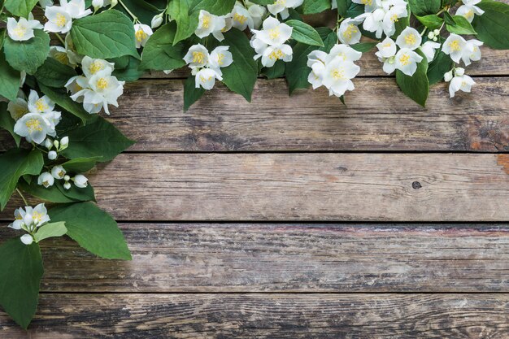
Could you tell me whether the green leaf seen at (93, 229) would fit into a gap 28 millimetres wide?
No

The white flower seen at (34, 128) — how long is it? A rough figure will do.
Approx. 37 millimetres

The green leaf seen at (93, 229), length end to end? A rough figure will do.
Approx. 82 millimetres

